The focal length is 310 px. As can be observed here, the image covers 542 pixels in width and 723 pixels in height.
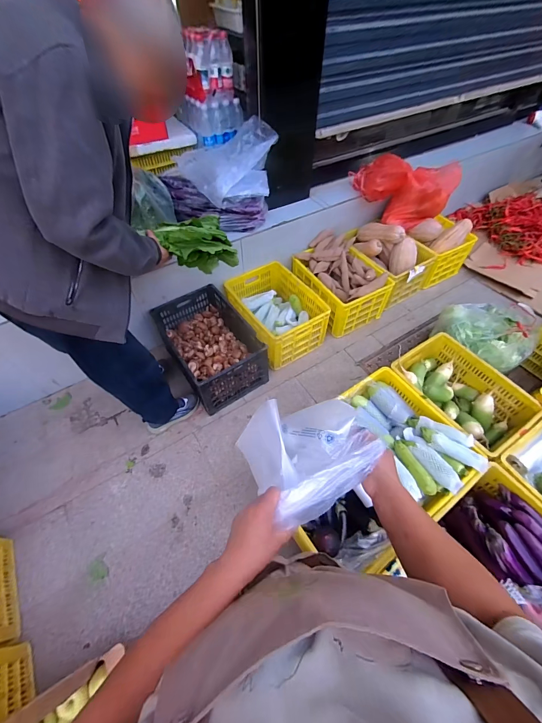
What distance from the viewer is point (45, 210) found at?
0.63 m

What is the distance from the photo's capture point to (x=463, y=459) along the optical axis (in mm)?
1130

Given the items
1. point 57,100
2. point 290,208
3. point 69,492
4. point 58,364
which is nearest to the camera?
point 57,100

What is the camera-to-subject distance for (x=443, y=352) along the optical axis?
1537 millimetres

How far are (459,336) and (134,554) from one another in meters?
1.75

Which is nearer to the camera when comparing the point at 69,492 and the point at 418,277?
the point at 69,492

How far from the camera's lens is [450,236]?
6.153 ft

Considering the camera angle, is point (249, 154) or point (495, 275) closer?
point (249, 154)

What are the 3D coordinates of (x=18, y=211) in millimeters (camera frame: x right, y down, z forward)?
(-522, -311, 637)

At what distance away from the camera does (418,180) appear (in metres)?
1.65

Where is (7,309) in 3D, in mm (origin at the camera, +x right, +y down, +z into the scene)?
(-662, -131, 776)

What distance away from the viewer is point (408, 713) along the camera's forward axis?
0.576ft

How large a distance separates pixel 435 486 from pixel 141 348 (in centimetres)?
111.4

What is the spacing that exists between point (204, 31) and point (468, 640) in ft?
6.50

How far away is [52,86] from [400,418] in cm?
138.5

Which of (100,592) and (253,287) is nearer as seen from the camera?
(100,592)

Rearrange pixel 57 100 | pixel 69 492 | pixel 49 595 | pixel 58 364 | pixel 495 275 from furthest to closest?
pixel 495 275, pixel 58 364, pixel 69 492, pixel 49 595, pixel 57 100

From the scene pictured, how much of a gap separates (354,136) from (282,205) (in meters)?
0.60

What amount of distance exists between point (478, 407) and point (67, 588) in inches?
73.50

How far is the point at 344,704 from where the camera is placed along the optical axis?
0.608 feet

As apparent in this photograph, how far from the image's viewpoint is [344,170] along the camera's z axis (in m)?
1.96

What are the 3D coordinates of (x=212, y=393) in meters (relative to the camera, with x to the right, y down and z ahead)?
(-0.271, 0.149, 1.436)

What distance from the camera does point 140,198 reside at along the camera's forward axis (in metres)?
1.24
